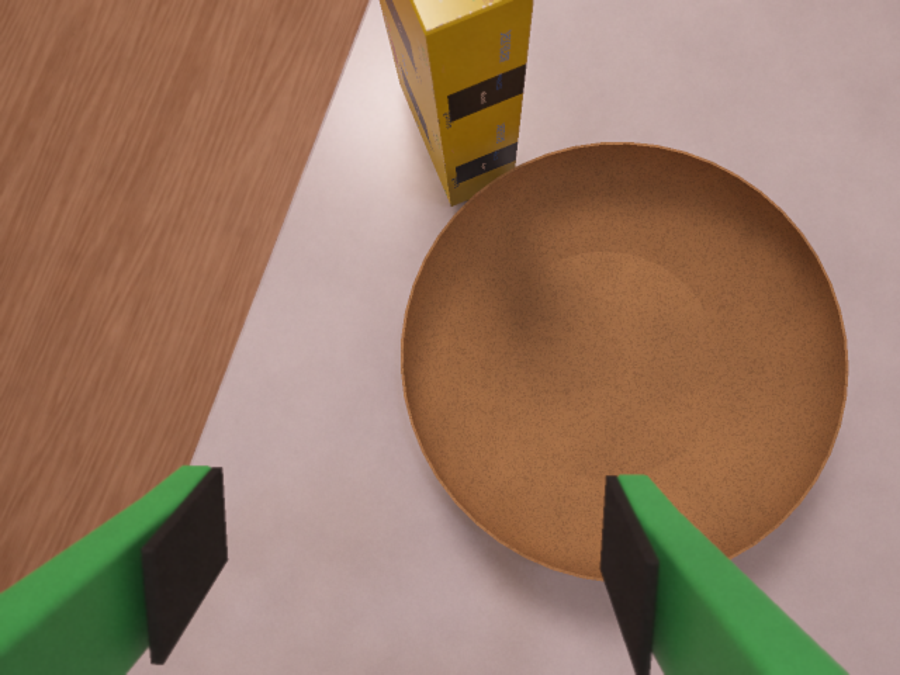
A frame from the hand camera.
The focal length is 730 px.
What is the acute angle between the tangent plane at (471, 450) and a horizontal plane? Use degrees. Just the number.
33
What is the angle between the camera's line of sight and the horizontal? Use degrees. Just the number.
82
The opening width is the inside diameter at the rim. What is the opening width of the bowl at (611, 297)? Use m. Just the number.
0.173
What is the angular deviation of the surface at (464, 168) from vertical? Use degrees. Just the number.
0
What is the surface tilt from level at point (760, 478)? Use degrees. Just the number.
44
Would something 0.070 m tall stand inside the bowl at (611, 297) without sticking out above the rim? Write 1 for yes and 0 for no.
0
